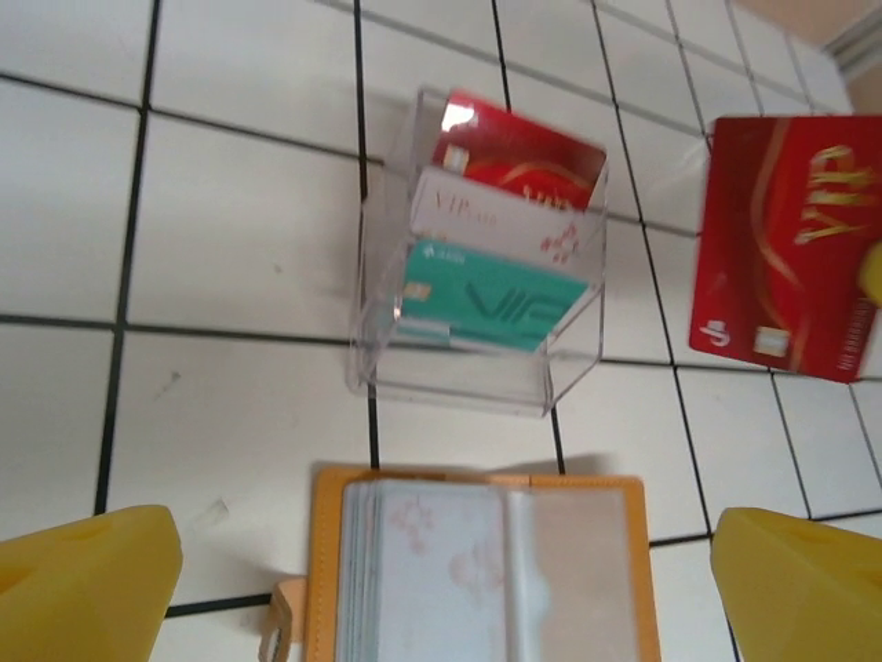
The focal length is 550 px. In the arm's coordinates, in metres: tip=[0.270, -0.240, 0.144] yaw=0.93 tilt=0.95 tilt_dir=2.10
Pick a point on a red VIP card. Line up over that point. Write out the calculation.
Red VIP card: pixel (791, 228)
Where the gripper would land: (271, 545)
Offset right in the picture ~ 0.111 m
Offset up in the picture ~ 0.088 m
Picture right, in the arm's axes = (cos(yaw), sin(yaw)) = (cos(0.93), sin(0.93)) = (0.598, 0.802)
Picture up, in the arm's axes = (-sin(yaw), cos(yaw)) = (-0.802, 0.598)
Move = offset right * picture right + offset up * picture up = 0.111 * (0.598, 0.802) + 0.088 * (-0.802, 0.598) = (-0.004, 0.142) m
Goal = tip + move = (0.270, -0.240) + (-0.004, 0.142) = (0.266, -0.098) m
Distance to move = sqrt((-0.004)**2 + 0.142**2) = 0.142 m
Lined up before the move (within 0.02 m)? 0.142 >= 0.02, so no
